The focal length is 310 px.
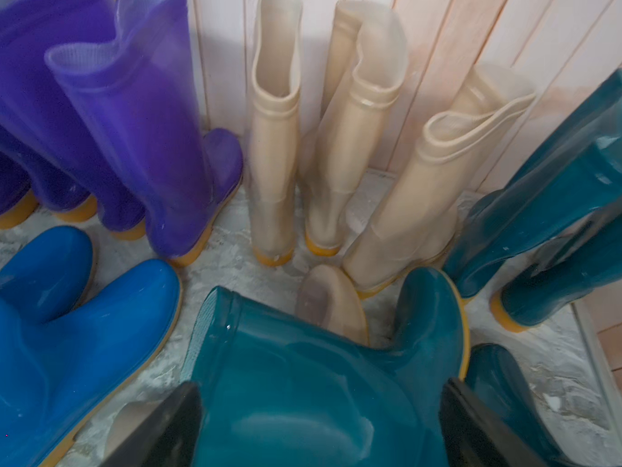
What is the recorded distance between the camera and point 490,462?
0.07 meters

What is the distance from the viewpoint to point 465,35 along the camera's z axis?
409mm

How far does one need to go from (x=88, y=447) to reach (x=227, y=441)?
8.05 inches

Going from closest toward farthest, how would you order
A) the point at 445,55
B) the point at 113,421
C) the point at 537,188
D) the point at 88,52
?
1. the point at 88,52
2. the point at 537,188
3. the point at 113,421
4. the point at 445,55

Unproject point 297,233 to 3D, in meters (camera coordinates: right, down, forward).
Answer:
(-0.021, 0.000, 0.472)

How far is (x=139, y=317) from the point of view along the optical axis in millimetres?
338

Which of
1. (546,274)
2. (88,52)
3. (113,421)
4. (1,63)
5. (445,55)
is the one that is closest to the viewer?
(88,52)

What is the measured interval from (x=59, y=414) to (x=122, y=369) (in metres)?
0.06

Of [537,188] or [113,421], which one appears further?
[113,421]

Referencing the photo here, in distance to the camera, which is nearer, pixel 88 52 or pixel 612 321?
pixel 88 52

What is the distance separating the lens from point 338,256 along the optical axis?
1.491ft

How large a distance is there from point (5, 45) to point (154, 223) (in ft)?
0.59

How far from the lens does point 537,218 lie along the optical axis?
0.27m

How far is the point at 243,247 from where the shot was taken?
0.45 metres

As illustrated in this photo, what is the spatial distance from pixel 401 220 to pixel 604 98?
227 mm

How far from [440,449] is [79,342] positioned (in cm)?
34.9

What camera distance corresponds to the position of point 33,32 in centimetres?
23.9

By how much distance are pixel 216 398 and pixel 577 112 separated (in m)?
0.41

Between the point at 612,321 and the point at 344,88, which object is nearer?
the point at 344,88

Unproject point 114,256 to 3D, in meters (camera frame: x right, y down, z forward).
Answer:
(-0.267, 0.028, 0.428)

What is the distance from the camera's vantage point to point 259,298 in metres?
0.41

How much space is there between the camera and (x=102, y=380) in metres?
0.30

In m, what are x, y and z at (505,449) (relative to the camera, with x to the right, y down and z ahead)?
(0.042, 0.043, 0.065)
